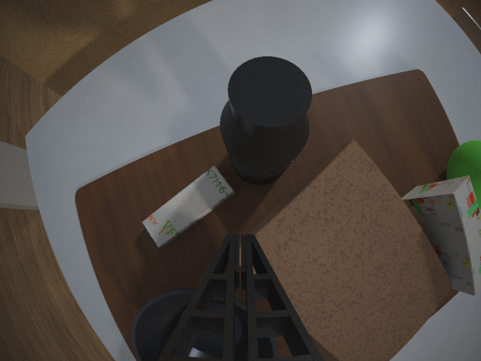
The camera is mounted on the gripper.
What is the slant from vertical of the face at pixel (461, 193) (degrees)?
89

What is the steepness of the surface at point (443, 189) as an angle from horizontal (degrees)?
90

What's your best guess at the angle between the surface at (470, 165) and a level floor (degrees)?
65

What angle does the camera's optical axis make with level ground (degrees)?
82

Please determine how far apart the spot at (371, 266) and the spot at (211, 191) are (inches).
5

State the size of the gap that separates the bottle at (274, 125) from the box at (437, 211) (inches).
4

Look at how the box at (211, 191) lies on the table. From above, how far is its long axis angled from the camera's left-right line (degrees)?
37

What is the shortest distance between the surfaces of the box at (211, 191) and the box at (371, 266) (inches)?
1

